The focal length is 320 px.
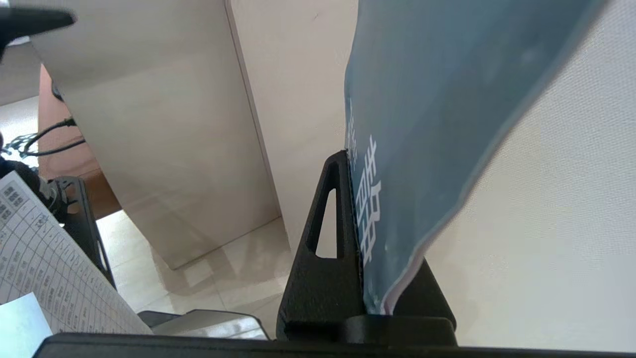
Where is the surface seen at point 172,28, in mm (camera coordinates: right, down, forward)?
(-307, -316, 660)

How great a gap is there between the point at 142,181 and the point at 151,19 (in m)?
0.381

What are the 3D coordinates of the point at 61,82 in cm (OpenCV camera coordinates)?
(-48.8, -18.4, 59.9)

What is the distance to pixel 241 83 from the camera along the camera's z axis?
807 millimetres

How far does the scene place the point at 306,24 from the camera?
0.982ft

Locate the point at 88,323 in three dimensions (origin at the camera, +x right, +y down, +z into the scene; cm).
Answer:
(-23.0, 14.3, 31.5)

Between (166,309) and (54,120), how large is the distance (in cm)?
60.6

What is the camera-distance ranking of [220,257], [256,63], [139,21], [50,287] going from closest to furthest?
1. [50,287]
2. [256,63]
3. [139,21]
4. [220,257]

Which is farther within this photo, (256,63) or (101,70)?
(101,70)

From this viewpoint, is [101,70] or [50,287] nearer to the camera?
[50,287]

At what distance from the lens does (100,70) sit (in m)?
0.628

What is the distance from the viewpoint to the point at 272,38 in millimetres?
362

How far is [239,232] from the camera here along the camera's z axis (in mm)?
1098

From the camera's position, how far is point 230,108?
0.826 meters

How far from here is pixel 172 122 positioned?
2.496 ft

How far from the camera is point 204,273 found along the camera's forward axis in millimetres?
1026

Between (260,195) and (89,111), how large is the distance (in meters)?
0.527

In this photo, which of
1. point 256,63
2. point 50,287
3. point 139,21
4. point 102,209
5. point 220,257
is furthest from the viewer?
point 220,257

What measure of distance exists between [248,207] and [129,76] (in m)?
0.524

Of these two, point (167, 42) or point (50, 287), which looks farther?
point (167, 42)

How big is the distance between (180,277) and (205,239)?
0.145m

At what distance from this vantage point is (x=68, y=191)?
0.533 metres

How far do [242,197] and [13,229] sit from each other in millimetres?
753
